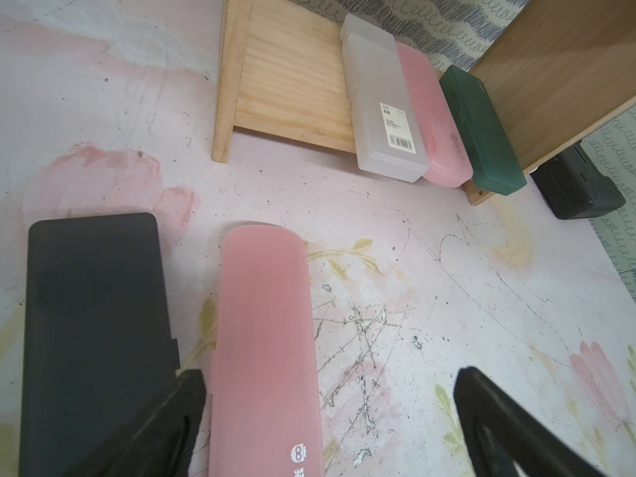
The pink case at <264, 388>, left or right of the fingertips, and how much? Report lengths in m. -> Left 0.046 metres.
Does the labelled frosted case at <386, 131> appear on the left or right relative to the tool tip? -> Right.
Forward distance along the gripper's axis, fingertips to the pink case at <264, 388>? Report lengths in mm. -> 60 millimetres.
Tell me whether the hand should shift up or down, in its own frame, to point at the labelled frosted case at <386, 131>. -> Up.
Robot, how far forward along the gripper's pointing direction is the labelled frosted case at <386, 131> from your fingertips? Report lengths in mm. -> 209 millimetres.
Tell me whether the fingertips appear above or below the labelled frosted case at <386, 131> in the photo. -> Below.
